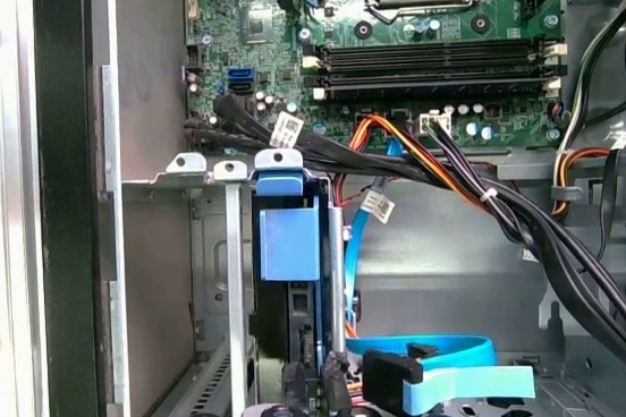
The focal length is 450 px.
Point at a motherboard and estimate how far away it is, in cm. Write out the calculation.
Position in the image: (332, 27)
Edges: (187, 38), (561, 38)
Span in pixels = 561 - 187 = 374 px
True span: about 24.1 cm
Depth = focal length * true span / span in pixels = 450 * 24.1 / 374 = 29.0 cm
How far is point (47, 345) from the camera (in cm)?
15.5
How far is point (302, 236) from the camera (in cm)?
16.3
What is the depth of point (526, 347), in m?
0.307
